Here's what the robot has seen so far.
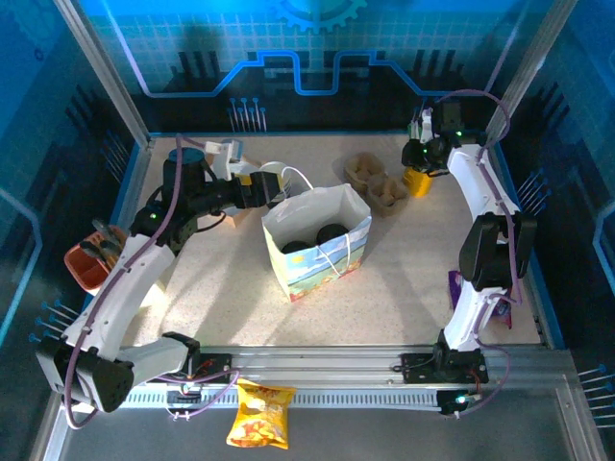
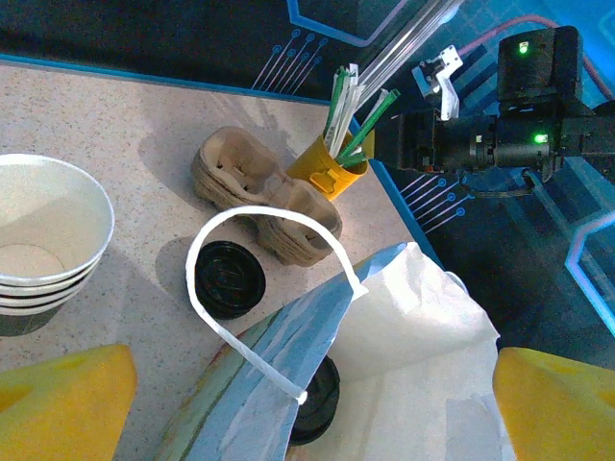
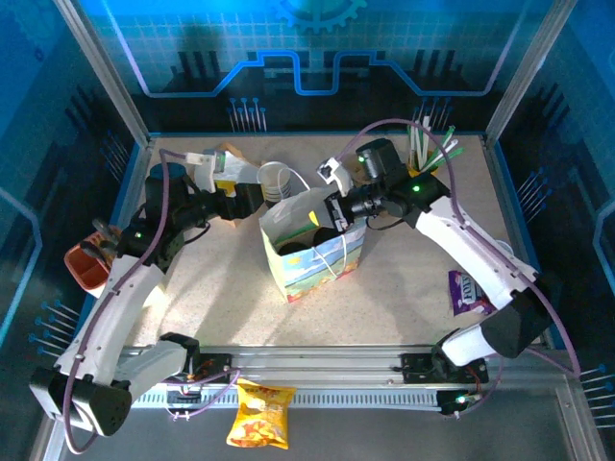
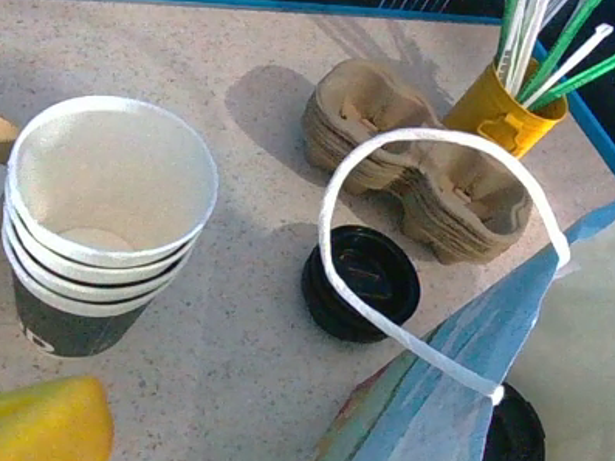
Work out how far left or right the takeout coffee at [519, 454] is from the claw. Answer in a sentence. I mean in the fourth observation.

Taken left-right from the claw, the takeout coffee at [519, 454] is located 2.7 in right.

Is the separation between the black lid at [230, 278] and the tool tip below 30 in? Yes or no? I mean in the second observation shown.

Yes

